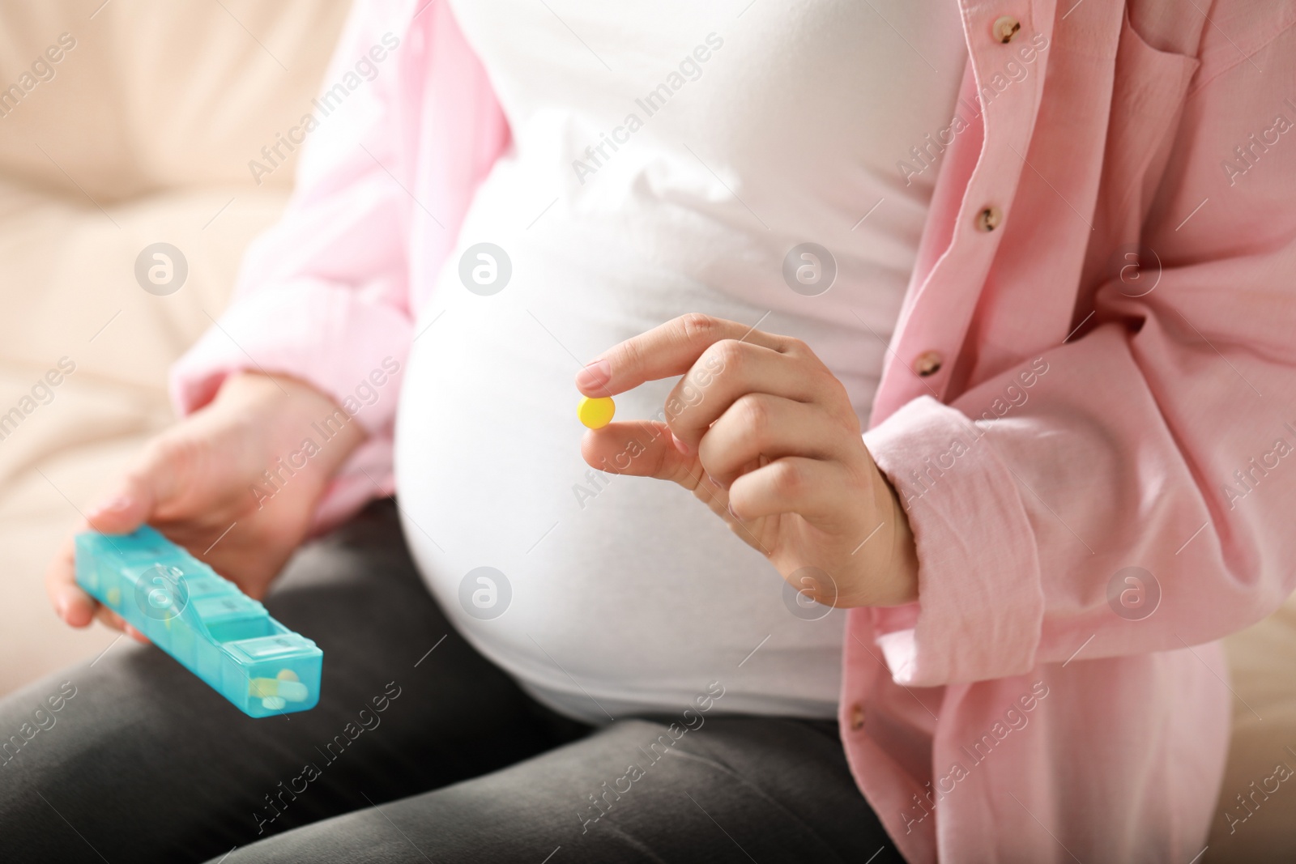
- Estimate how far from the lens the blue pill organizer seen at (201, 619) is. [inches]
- About 21.4 in
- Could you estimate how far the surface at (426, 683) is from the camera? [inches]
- About 26.3 in
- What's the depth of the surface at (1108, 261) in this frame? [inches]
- About 22.9 in
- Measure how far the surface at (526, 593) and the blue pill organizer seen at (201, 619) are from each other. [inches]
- About 5.7 in
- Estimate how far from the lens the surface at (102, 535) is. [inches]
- About 24.9 in
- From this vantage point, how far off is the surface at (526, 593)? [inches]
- About 23.9 in
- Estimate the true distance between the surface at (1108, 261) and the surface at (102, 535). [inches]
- About 19.3 in
